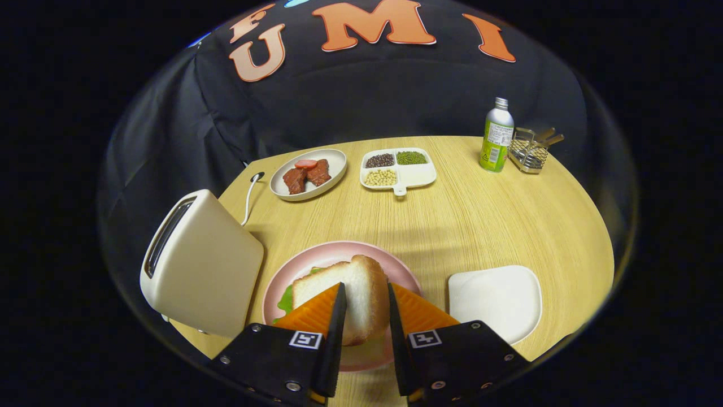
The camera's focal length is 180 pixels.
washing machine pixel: Not visible.
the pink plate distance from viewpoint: 239 millimeters.
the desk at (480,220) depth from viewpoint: 264 millimeters.
